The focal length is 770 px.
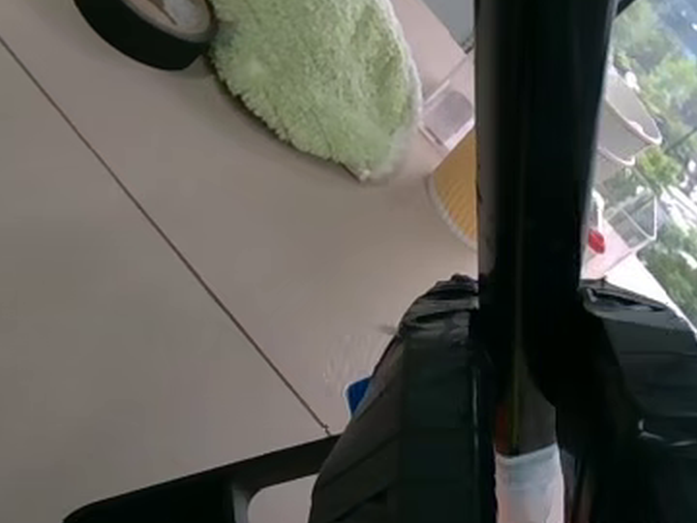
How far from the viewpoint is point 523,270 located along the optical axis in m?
0.08

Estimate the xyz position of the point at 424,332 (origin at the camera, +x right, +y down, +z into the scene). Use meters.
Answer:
(0.008, 0.007, 0.080)

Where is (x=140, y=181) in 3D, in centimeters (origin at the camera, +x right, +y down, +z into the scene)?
(-6.7, -2.6, 25.6)

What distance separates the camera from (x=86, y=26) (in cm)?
29.0

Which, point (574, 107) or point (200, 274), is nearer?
point (574, 107)

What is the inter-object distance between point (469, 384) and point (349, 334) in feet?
0.68

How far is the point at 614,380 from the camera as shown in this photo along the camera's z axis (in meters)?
0.07

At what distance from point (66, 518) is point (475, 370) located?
0.374 ft

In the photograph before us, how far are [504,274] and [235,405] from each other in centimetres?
15.5

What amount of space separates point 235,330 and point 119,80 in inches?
4.22

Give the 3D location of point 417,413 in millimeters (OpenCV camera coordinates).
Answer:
(6, 13, 66)

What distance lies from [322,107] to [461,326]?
0.24 meters

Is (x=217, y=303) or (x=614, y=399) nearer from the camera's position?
(x=614, y=399)

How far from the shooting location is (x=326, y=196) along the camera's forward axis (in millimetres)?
326

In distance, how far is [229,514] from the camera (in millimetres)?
148

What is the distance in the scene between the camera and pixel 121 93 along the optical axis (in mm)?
279

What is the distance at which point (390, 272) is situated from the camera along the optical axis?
32.3 cm

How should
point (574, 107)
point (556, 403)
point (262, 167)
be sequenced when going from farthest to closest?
point (262, 167) → point (556, 403) → point (574, 107)

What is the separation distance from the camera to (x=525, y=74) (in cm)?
6.5

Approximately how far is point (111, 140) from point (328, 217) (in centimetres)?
9.3

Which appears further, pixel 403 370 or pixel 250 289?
pixel 250 289

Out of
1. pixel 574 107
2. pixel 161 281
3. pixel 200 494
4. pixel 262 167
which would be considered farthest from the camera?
pixel 262 167

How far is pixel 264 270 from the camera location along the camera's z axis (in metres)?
0.27
